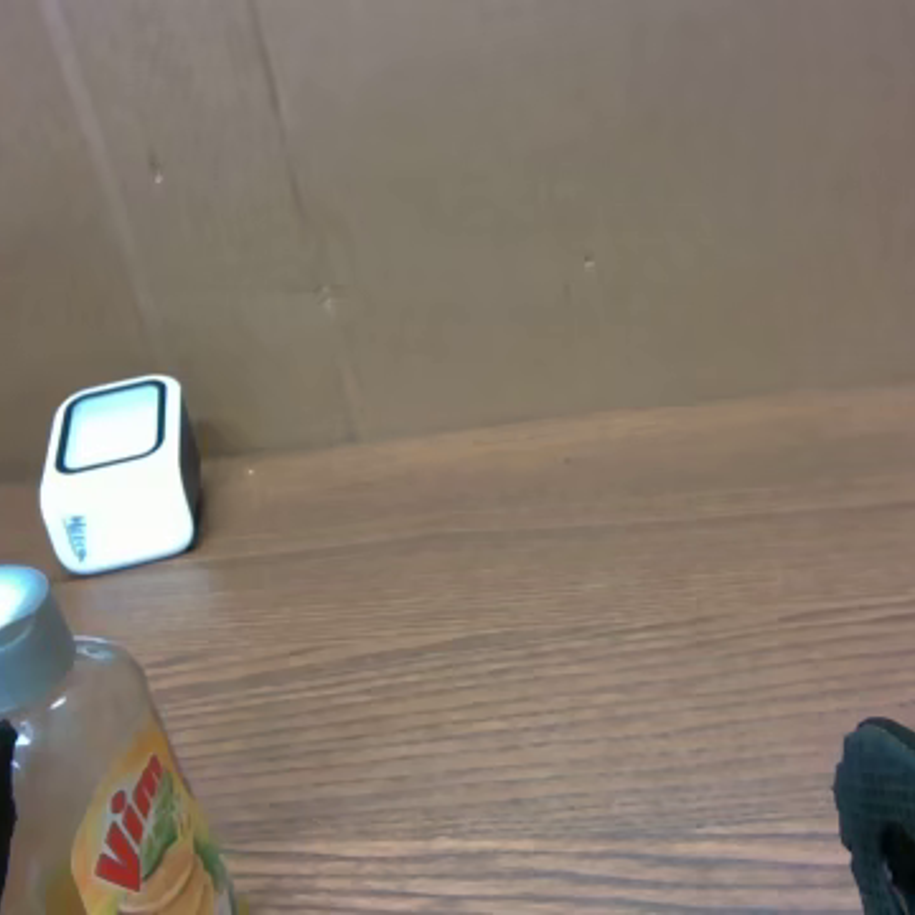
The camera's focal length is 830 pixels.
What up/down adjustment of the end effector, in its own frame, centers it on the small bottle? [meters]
Looks like 0.110m down.
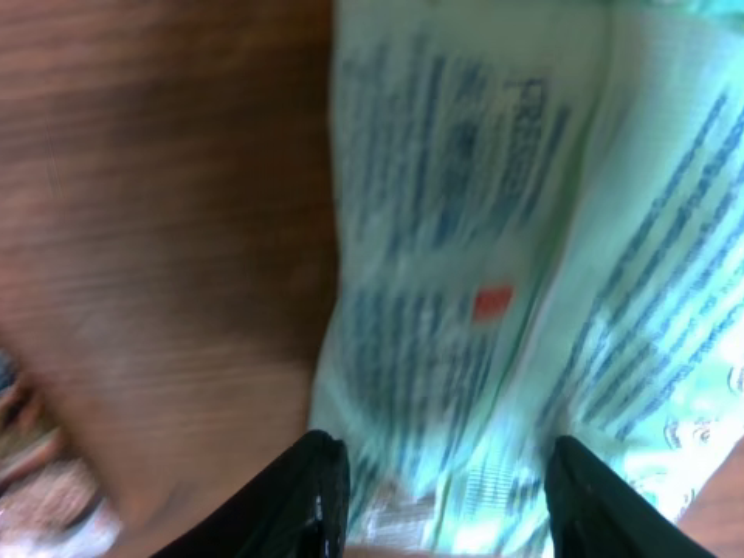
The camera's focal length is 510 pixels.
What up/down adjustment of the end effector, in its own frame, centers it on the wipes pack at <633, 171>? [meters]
Looks like 0.052m up.
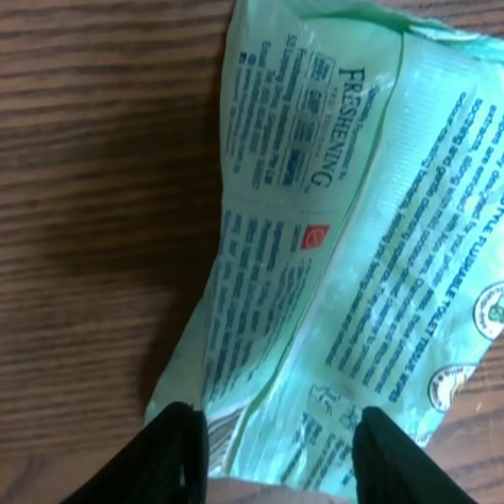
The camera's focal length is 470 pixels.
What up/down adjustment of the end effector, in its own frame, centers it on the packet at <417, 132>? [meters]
Looks like 0.057m up.
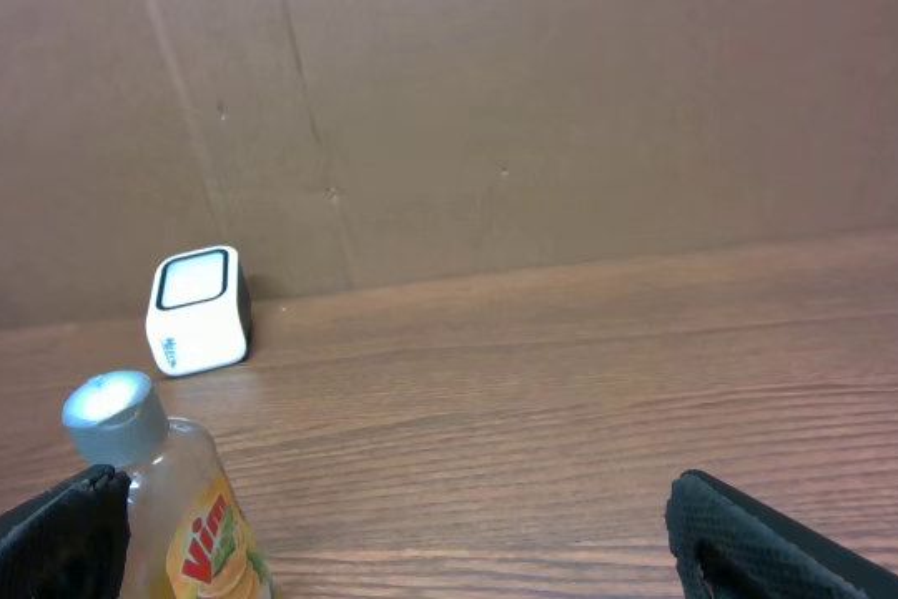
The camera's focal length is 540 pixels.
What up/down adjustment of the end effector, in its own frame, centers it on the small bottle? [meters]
Looks like 0.110m down.
